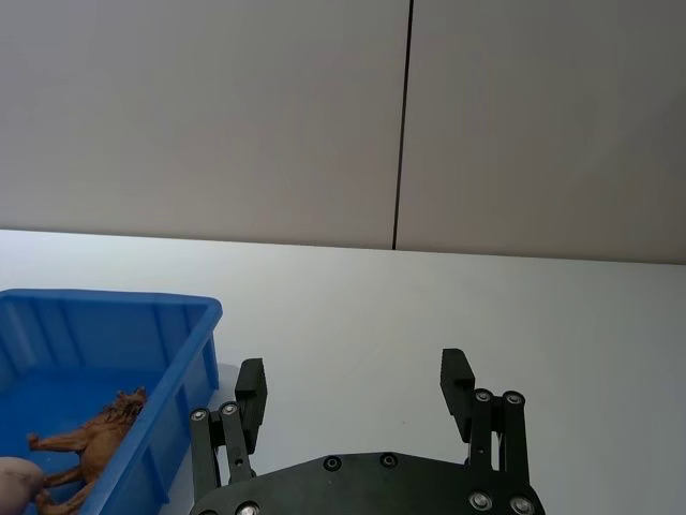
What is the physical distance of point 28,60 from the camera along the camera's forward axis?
502 mm

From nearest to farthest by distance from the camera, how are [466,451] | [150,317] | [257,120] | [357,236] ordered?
[466,451] < [150,317] < [257,120] < [357,236]

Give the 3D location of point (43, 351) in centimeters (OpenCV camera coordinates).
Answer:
(-24.3, 7.6, 34.1)

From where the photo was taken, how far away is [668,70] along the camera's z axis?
440 mm

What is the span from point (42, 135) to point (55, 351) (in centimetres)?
34.7

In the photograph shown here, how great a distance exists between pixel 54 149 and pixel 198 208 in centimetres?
20.1

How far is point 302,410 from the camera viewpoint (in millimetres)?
323

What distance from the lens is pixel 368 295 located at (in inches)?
18.29

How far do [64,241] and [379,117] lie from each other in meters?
0.450

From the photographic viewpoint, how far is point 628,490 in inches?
10.59

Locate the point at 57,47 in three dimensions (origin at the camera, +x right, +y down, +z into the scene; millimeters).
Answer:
(-335, -248, 493)

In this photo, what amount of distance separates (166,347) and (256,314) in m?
0.112

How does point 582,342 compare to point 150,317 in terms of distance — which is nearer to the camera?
point 150,317

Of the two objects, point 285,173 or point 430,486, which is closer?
point 430,486

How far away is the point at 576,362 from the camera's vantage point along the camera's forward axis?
37.5 centimetres

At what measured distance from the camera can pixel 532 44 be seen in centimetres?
44.4

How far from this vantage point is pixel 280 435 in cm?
30.2

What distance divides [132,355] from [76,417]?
0.185ft

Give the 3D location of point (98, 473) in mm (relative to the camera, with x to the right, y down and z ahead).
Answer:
(-141, 125, 242)

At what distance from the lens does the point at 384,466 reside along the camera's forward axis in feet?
0.378

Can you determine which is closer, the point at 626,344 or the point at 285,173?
the point at 626,344

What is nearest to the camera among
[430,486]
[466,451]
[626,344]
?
[430,486]

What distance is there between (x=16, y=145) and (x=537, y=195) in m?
0.675
